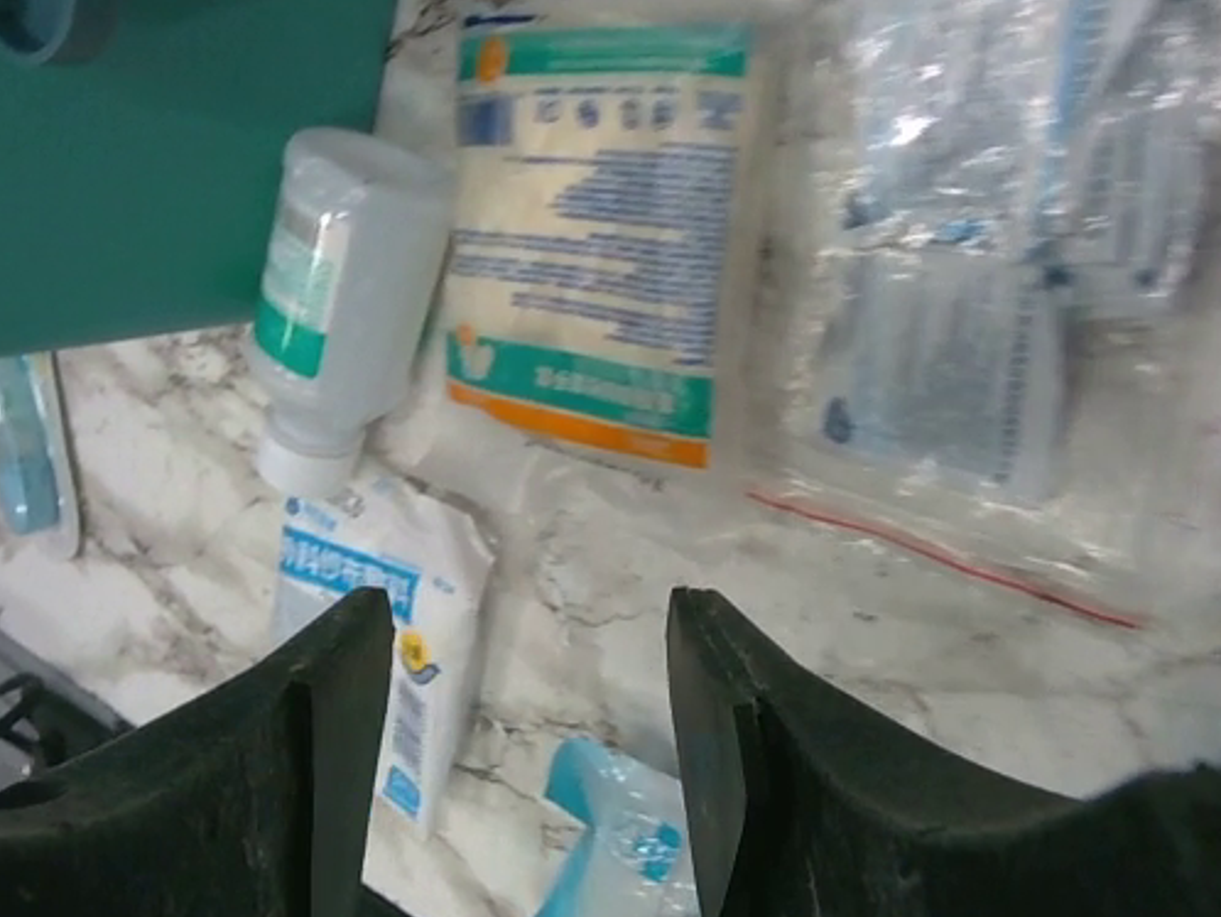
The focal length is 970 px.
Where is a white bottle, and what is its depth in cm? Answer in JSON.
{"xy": [359, 239], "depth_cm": 23.7}
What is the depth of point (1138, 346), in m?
0.166
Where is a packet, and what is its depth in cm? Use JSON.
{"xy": [614, 116], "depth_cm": 20.0}
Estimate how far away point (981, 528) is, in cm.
19.5
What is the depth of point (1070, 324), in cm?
16.8
